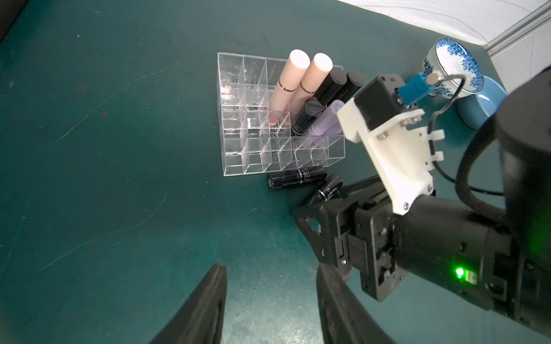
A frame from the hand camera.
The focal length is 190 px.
3D dist the point at 308,202 to the point at 289,22 (cm) ... 28.8
nearest pick (the point at 82,113, the point at 267,24) ... point at 82,113
distance from camera to the point at 408,151 (cm) ... 14.1
the point at 82,113 to the point at 408,151 dist (cm) ... 30.4
